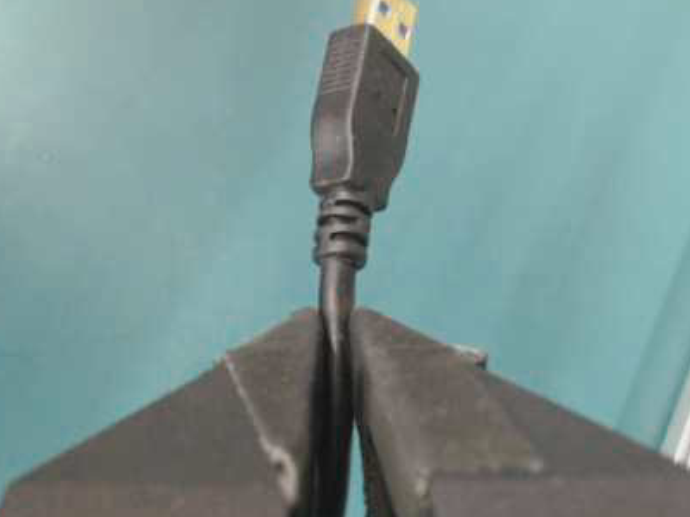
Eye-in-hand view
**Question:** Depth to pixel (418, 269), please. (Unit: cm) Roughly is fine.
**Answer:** The camera is 26 cm from pixel (418, 269).

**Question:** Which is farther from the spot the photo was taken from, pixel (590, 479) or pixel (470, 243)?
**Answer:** pixel (470, 243)

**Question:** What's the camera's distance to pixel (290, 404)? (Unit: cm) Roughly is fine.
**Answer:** I'd say 10 cm.

